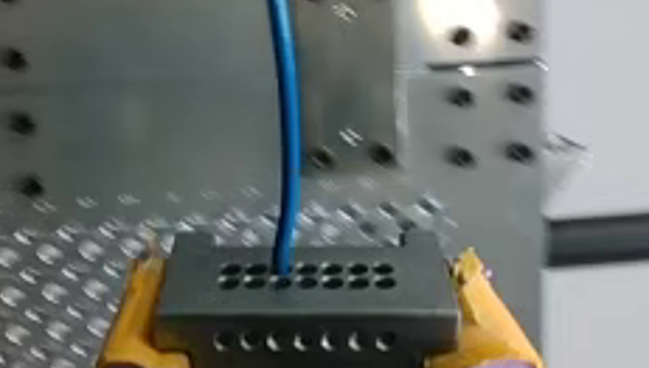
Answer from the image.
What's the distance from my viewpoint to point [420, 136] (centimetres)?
About 42.2 centimetres.
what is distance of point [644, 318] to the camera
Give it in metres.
About 0.498 metres.
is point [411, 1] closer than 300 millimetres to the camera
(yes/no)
No.
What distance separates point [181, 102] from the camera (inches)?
About 15.8 inches.
